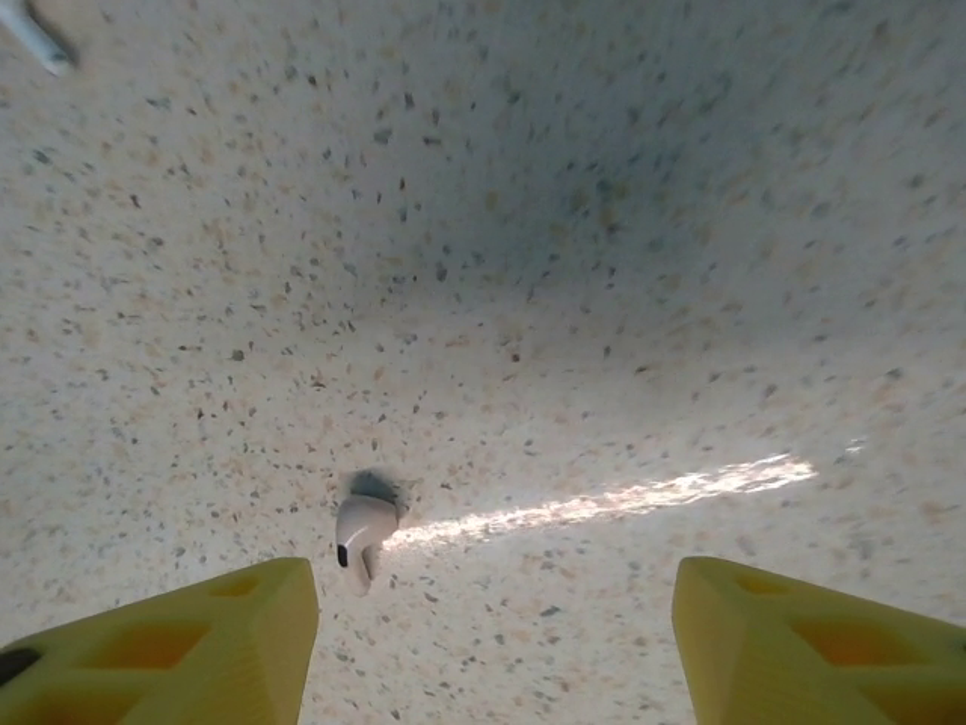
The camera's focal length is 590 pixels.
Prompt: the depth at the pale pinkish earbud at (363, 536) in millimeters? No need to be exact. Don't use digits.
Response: One hundred fifty-four millimetres

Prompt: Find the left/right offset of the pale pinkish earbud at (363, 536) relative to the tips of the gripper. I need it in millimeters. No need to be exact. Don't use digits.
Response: Thirty-four millimetres left

